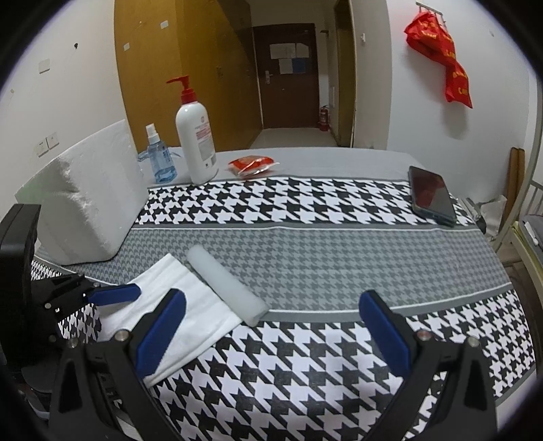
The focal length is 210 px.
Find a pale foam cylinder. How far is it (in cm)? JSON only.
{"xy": [246, 305], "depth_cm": 15.9}
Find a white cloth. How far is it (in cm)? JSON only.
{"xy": [208, 320], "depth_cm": 15.9}
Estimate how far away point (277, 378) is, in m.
0.120
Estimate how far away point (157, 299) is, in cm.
17.4
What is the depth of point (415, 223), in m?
0.227
